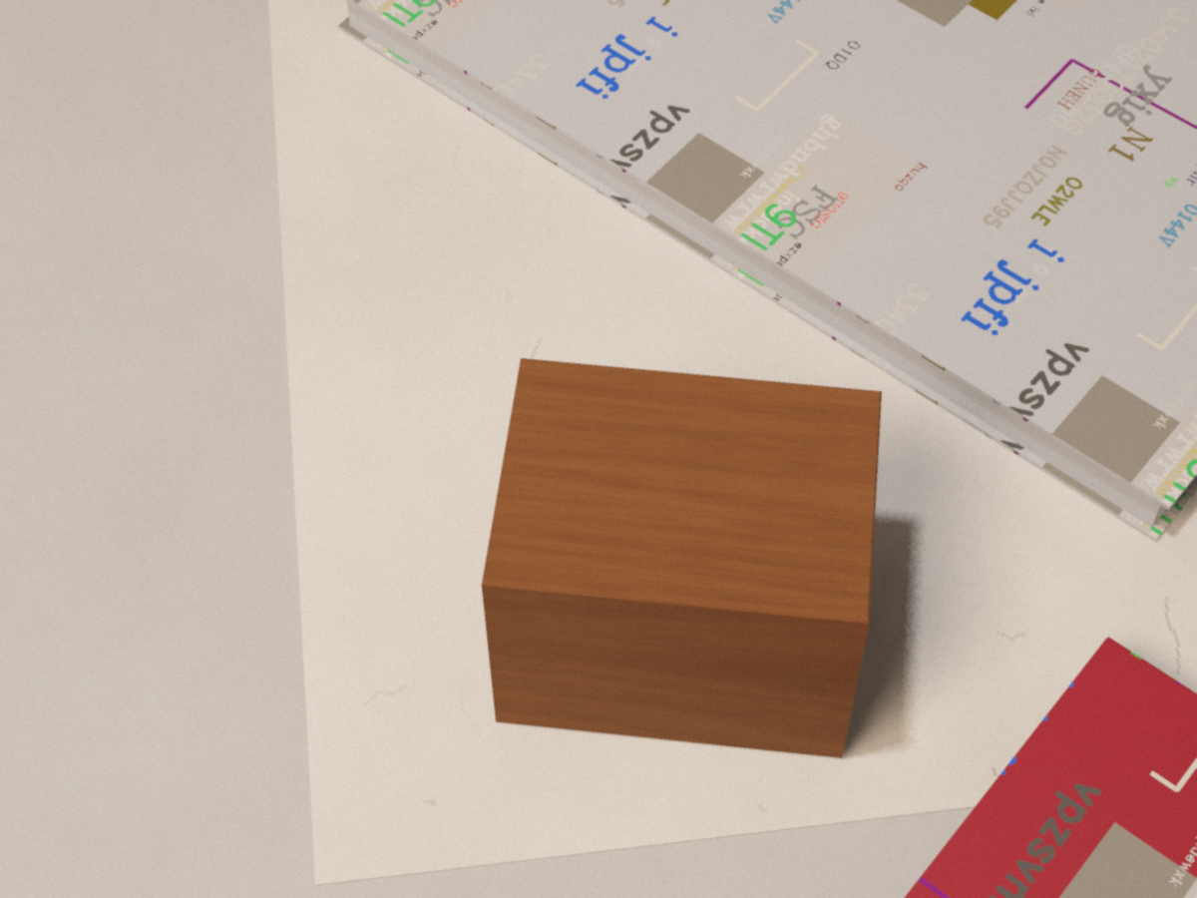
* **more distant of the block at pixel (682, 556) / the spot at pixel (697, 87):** The spot at pixel (697, 87)
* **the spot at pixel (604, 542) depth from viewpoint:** 31.7 centimeters
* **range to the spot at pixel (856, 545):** 31.6 centimeters
